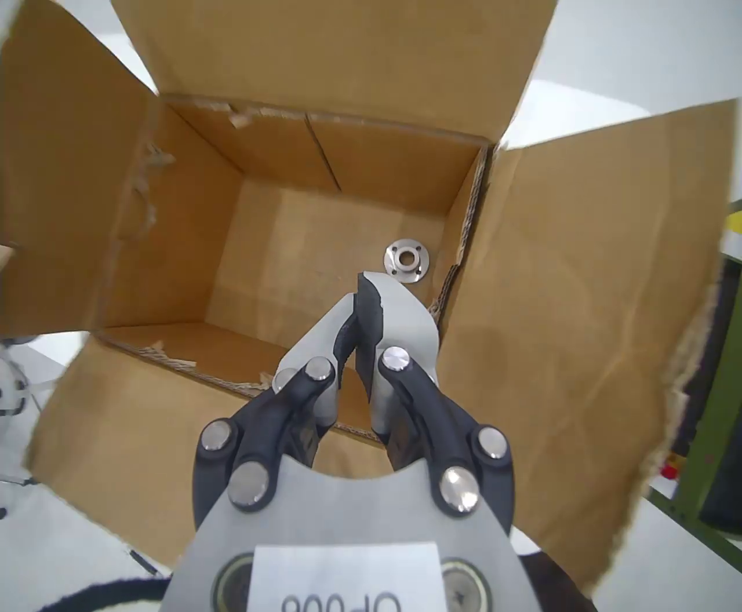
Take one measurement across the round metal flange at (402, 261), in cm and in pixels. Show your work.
True size ≈ 5.7 cm
Edge pixels: (383, 261), (429, 261)
Size in pixels = 429 - 383 = 46 px
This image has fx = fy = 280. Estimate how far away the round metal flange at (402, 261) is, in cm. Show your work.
Distance from the camera = focal length * true size / size in pixels = 280 * 5.7 / 46 = 34.7 cm
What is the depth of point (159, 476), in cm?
19.9
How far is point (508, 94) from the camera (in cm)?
16.0
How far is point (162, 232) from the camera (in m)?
0.28
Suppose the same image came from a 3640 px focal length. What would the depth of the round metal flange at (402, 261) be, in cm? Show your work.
Distance from the camera = focal length * true size / size in pixels = 3640 * 5.7 / 46 = 451.0 cm
